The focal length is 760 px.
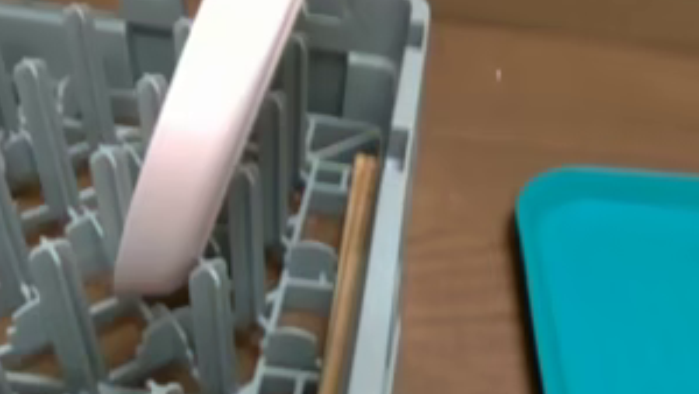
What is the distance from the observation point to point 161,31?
17.44 inches

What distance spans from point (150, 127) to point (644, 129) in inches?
13.30

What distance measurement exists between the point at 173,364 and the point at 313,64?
200mm

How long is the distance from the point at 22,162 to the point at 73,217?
0.142 feet

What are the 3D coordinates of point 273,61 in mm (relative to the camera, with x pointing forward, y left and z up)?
(221, 21, 38)

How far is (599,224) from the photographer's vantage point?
16.69 inches

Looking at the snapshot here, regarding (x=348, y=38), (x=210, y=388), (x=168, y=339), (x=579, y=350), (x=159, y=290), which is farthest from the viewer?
(x=348, y=38)

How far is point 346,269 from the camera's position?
0.35 metres

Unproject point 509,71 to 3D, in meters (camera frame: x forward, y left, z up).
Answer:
(0.561, -0.119, 0.092)

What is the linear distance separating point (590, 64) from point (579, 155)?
0.13 metres

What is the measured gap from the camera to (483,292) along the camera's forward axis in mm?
381

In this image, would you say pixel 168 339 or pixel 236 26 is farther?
pixel 168 339

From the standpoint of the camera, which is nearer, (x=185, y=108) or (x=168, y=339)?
(x=185, y=108)

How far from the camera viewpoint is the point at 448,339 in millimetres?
356

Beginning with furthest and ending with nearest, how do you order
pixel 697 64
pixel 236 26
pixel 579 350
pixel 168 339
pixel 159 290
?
pixel 697 64 → pixel 579 350 → pixel 168 339 → pixel 159 290 → pixel 236 26

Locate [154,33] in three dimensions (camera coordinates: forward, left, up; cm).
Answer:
(44.5, 10.8, 9.1)

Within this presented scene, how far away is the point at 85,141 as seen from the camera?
0.44m

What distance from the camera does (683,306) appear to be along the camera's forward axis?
0.38m

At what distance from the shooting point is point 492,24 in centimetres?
61.3

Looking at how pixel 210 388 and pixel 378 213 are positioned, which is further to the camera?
pixel 210 388

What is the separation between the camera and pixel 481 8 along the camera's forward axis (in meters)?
0.60

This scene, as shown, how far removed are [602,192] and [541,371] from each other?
0.15 meters

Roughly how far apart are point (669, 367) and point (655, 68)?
0.31 meters
